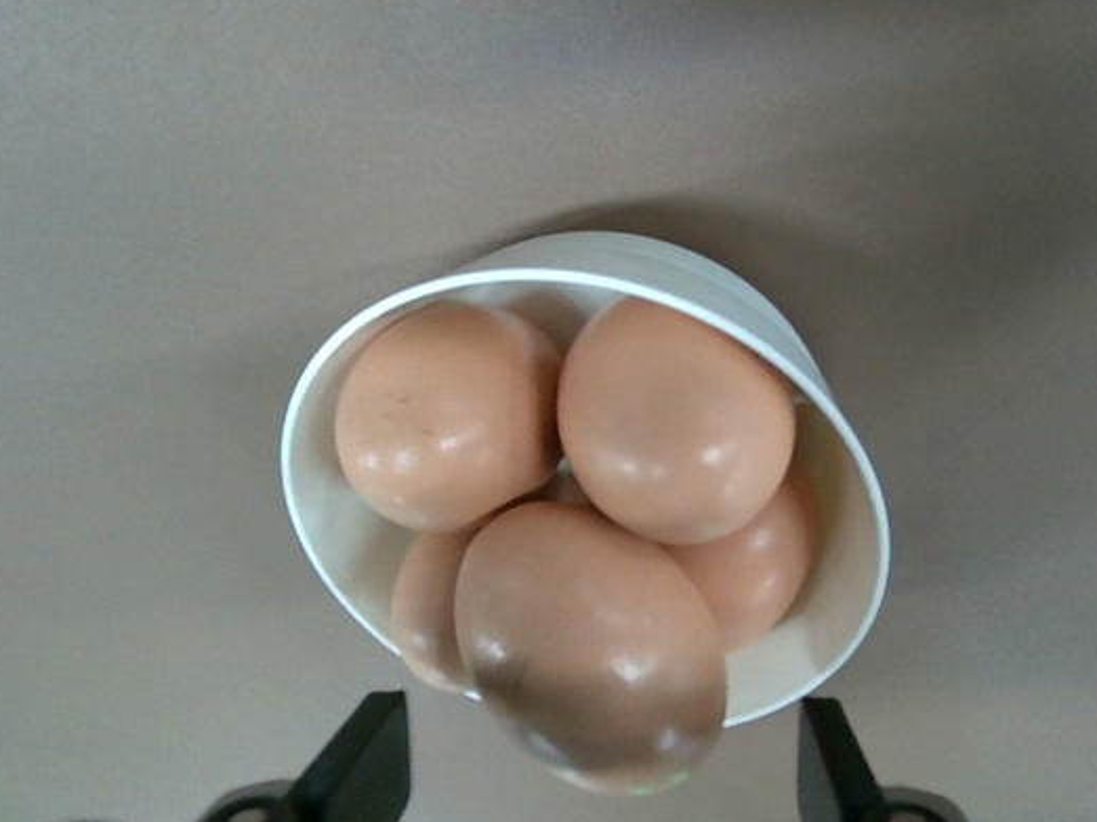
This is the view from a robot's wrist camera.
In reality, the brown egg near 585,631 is 4.0 cm wide.
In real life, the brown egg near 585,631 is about 5.7 cm long.
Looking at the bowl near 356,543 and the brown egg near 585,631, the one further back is the bowl.
